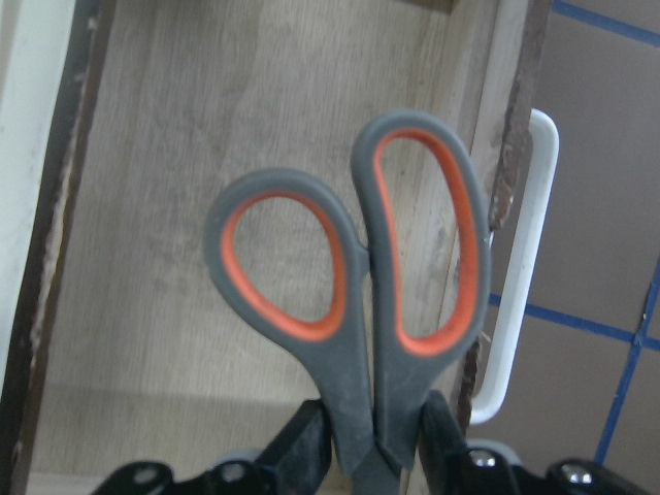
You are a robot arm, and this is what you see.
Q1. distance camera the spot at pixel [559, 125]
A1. 39.1 centimetres

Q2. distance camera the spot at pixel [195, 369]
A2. 26.1 centimetres

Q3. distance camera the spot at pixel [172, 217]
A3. 24.8 centimetres

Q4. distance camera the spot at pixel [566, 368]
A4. 41.4 centimetres

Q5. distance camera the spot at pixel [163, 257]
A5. 25.0 centimetres

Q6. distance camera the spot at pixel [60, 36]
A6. 16.5 centimetres

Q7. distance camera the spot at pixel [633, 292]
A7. 41.1 centimetres

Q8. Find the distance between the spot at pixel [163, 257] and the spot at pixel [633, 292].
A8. 38.5 centimetres

